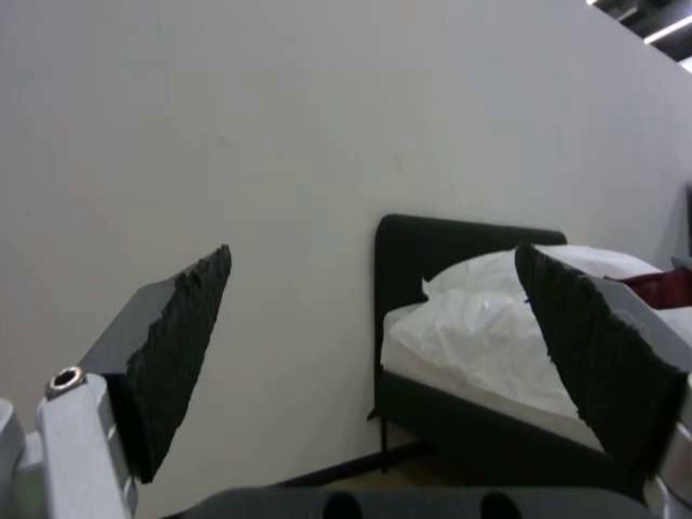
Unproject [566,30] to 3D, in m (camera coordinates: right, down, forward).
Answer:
(1.407, -1.107, 2.245)

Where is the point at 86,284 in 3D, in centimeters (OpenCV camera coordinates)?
(-76.6, 5.2, 102.6)

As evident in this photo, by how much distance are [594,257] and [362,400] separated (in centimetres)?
101.9

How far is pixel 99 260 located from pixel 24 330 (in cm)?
22.2

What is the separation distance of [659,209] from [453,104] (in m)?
2.250

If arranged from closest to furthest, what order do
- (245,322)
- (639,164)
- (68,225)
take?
(68,225)
(245,322)
(639,164)

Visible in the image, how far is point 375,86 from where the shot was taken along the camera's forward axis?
1.528m

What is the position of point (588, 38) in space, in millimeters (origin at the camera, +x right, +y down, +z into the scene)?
(1631, -1128, 2370)

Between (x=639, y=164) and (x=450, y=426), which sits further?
(x=639, y=164)

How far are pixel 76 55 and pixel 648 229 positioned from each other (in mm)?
3570

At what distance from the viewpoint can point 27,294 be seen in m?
0.964

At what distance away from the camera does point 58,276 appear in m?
0.996

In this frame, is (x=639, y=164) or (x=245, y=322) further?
(x=639, y=164)

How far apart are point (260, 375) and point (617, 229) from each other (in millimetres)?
2594

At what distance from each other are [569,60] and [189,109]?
7.572 ft

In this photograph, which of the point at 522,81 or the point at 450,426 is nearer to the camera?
the point at 450,426

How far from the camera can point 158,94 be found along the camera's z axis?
112.2 centimetres

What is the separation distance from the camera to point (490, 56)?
6.181 feet

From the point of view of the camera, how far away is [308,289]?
1362 millimetres

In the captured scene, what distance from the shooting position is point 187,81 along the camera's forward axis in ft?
3.828

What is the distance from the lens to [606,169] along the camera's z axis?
242.8 cm

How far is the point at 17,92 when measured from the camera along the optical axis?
96.1 centimetres

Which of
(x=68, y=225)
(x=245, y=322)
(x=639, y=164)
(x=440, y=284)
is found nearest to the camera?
(x=68, y=225)
